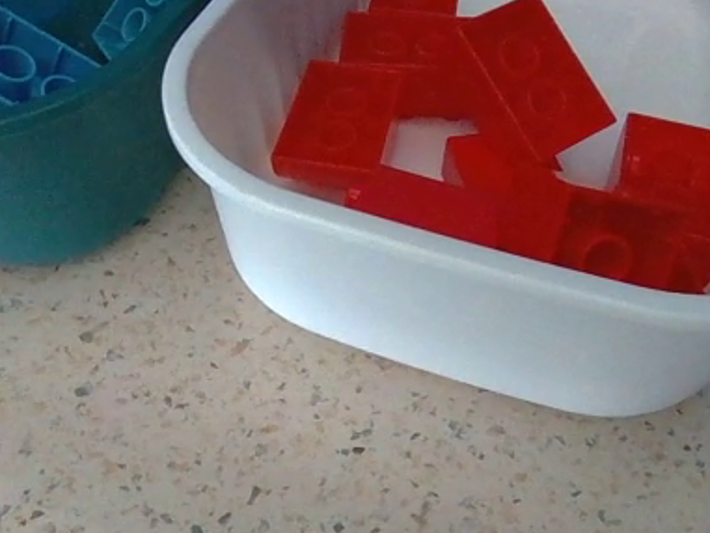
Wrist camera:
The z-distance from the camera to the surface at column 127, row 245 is 223 mm.
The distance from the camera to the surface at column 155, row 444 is 183 mm.
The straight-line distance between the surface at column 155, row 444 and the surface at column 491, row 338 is 89 mm.
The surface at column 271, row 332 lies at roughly 204 mm from the camera.
